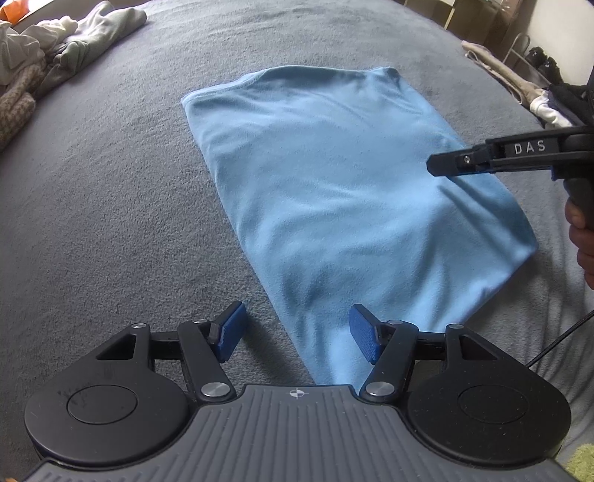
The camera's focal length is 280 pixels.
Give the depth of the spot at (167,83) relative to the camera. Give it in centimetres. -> 26.2 centimetres
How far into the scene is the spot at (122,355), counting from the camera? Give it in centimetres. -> 7.4 centimetres
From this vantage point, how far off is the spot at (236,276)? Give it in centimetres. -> 17.5 centimetres
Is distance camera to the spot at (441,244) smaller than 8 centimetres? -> no
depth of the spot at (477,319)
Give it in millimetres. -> 185 millimetres
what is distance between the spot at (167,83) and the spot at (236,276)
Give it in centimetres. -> 25.6 centimetres
